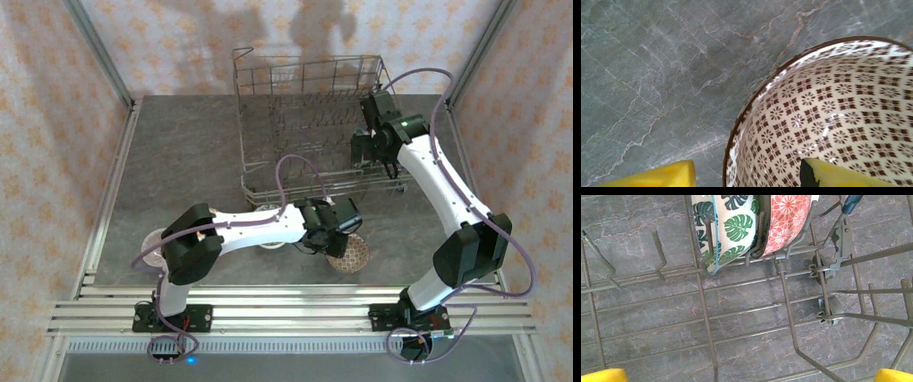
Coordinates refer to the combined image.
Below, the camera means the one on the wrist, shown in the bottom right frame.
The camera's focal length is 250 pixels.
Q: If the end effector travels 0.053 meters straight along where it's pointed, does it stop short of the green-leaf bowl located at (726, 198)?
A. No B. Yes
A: B. Yes
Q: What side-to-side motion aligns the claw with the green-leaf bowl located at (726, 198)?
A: 1.7 centimeters left.
